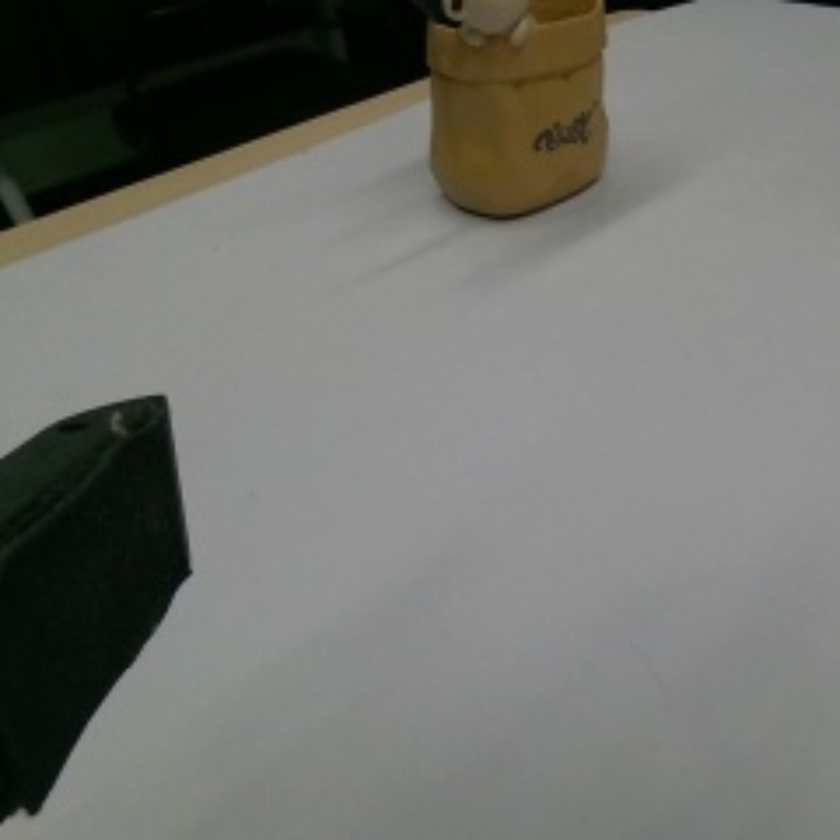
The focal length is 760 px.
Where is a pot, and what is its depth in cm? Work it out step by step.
Location: (519, 113)
Edge pixels: (432, 110), (603, 110)
Size in pixels = 603 - 432 = 171 px
True size ≈ 7.6 cm
Distance from the camera = focal length × true size / size in pixels = 760 × 7.6 / 171 = 33.8 cm
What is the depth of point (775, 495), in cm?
20.8
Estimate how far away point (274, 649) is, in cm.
18.4
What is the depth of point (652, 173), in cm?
37.2
